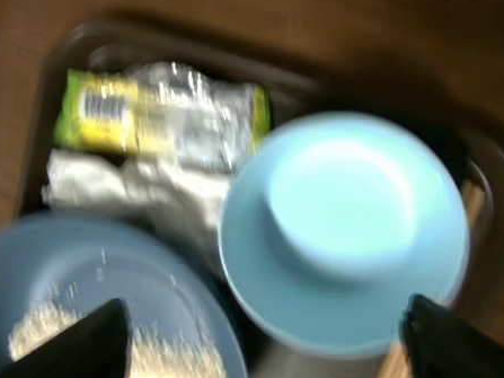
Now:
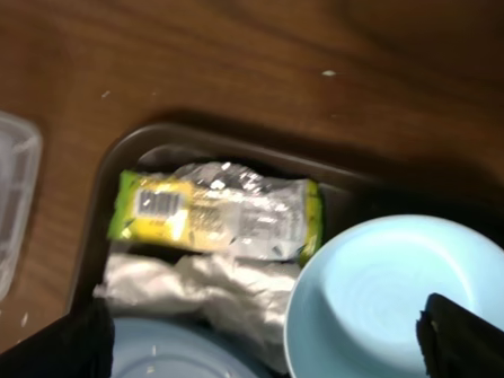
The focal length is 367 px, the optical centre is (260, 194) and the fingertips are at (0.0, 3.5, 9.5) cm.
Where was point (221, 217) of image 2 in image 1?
[167, 122]
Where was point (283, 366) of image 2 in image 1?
[226, 273]
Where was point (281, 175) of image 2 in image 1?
[230, 80]
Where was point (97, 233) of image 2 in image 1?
[43, 136]
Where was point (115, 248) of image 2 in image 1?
[60, 149]
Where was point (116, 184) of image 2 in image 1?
[62, 85]
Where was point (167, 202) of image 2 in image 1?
[112, 105]
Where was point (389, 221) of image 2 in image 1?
[326, 127]
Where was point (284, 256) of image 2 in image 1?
[228, 163]
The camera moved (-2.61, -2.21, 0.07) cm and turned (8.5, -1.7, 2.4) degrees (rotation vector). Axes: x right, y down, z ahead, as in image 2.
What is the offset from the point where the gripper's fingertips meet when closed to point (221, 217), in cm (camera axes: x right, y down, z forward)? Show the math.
Match in image 1: (167, 122)
Lens distortion: small
Without the rotation = (167, 122) rotated by (-8.5, 1.7, -2.4) degrees = (178, 181)
Shift in x = 178 - 221 = -43 px
Pixels from centre = 178 - 260 = -82 px
Depth = (focal length * move right - pixels from centre * move ahead) / shift = (367 * (-2.61) - (-82) * 0.07) / (-43) = (-957.87 - (-5.74)) / (-43) = -952.13 / (-43) = 22.1 cm
Right of the camera = (x - centre x) * depth / focal length = (221 - 260) * 22.1 / 367 = -2.3 cm
Down from the camera = (y - centre y) * depth / focal length = (217 - 194) * 22.1 / 367 = 1.4 cm
From the fingertips = (right, down, depth) - fingertips = (-2.3, 1.4, 22.1) - (0.0, 3.5, 9.5) = (-2.3, -2.1, 12.6) cm
Between the fingers? no
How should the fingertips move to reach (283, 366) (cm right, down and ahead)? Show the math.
Match in image 1: (226, 273)
Lens distortion: small
Without the rotation = (226, 273) rotated by (-8.5, 1.7, -2.4) degrees = (240, 333)
Shift in x = 240 - 283 = -43 px
Pixels from centre = 240 - 260 = -20 px
Depth = (focal length * move right - pixels from centre * move ahead) / shift = (367 * (-2.61) - (-20) * 0.07) / (-43) = (-957.87 - (-1.4)) / (-43) = -956.47 / (-43) = 22.2 cm
Right of the camera = (x - centre x) * depth / focal length = (283 - 260) * 22.2 / 367 = 1.4 cm
Down from the camera = (y - centre y) * depth / focal length = (366 - 194) * 22.2 / 367 = 10.4 cm
From the fingertips = (right, down, depth) - fingertips = (1.4, 10.4, 22.2) - (0.0, 3.5, 9.5) = (1.4, 6.9, 12.7) cm
Between the fingers? no
